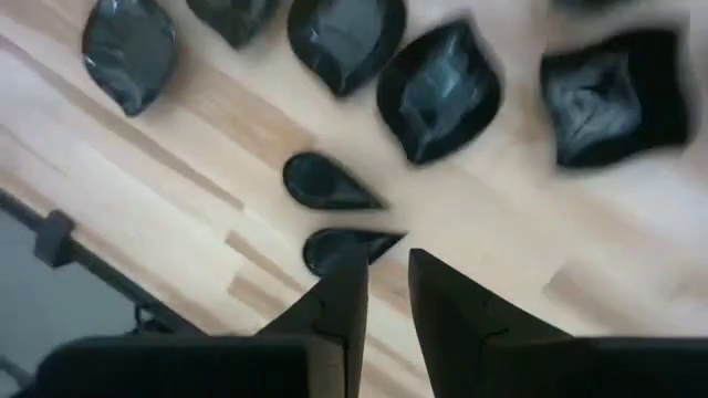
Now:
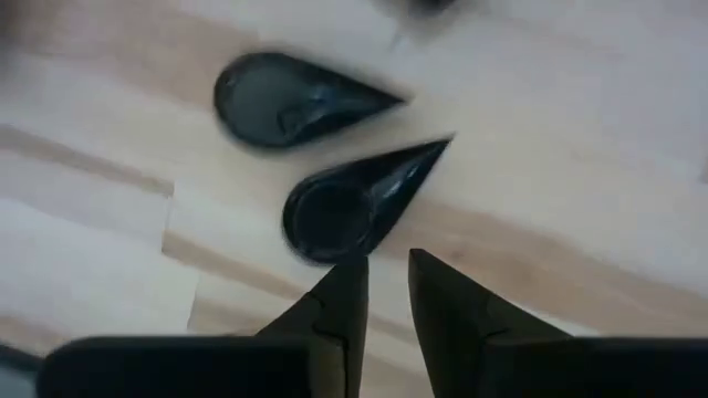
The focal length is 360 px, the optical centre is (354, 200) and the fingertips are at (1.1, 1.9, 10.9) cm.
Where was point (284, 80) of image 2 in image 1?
[324, 172]
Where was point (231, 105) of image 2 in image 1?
[292, 176]
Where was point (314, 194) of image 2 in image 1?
[326, 237]
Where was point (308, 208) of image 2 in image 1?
[320, 246]
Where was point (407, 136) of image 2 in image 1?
[383, 226]
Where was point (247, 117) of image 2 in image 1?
[297, 184]
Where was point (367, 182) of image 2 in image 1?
[355, 243]
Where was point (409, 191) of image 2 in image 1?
[378, 253]
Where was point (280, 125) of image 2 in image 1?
[314, 195]
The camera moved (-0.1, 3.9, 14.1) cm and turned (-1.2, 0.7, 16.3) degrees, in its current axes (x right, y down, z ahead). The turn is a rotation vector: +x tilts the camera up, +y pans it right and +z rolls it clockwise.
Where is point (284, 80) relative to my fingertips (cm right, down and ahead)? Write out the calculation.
Same point in image 1: (324, 172)
Lens distortion: small
With the camera's turn undone = (324, 172) rotated by (1.2, -0.7, -16.3) degrees = (312, 175)
Parallax in y = 175 - 80 = 95 px
Pixels from centre = 175 - 200 = -25 px
Depth = (focal length * move down - pixels from centre * move ahead) / parallax = (360 * 3.9 - (-25) * 14.1) / 95 = (1404 - (-352.5)) / 95 = 1756.5 / 95 = 18.5 cm
Right of the camera = (x - centre x) * depth / focal length = (284 - 354) * 18.5 / 360 = -3.6 cm
Down from the camera = (y - centre y) * depth / focal length = (80 - 200) * 18.5 / 360 = -6.2 cm
Offset = (right, down, depth) - fingertips = (-3.6, -6.2, 18.5) - (1.1, 1.9, 10.9) = (-4.7, -8.1, 7.6) cm
Between the fingers? no
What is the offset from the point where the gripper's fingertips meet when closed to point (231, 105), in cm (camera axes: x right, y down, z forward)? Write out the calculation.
Same point in image 1: (292, 176)
Lens distortion: small
With the camera's turn undone = (292, 176) rotated by (1.2, -0.7, -16.3) degrees = (282, 188)
Parallax in y = 188 - 105 = 83 px
Pixels from centre = 188 - 200 = -12 px
Depth = (focal length * move down - pixels from centre * move ahead) / parallax = (360 * 3.9 - (-12) * 14.1) / 83 = (1404 - (-169.2)) / 83 = 1573.2 / 83 = 19.0 cm
Right of the camera = (x - centre x) * depth / focal length = (231 - 354) * 19.0 / 360 = -6.5 cm
Down from the camera = (y - centre y) * depth / focal length = (105 - 200) * 19.0 / 360 = -5.0 cm
Offset = (right, down, depth) - fingertips = (-6.5, -5.0, 19.0) - (1.1, 1.9, 10.9) = (-7.6, -6.9, 8.1) cm
Between the fingers? no
